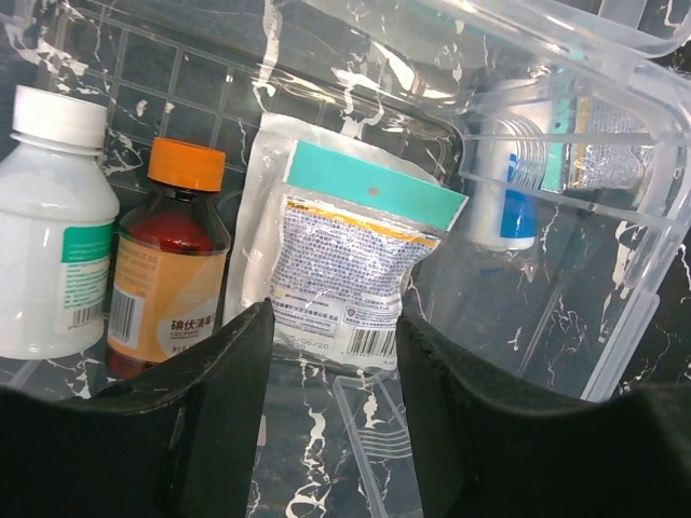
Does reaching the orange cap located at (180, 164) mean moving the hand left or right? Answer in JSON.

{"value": "left"}

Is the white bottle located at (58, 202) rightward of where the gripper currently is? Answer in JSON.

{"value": false}

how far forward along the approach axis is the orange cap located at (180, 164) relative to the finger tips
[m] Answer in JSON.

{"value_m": 0.049}

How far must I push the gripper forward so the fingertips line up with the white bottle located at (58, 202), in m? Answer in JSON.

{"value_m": 0.031}

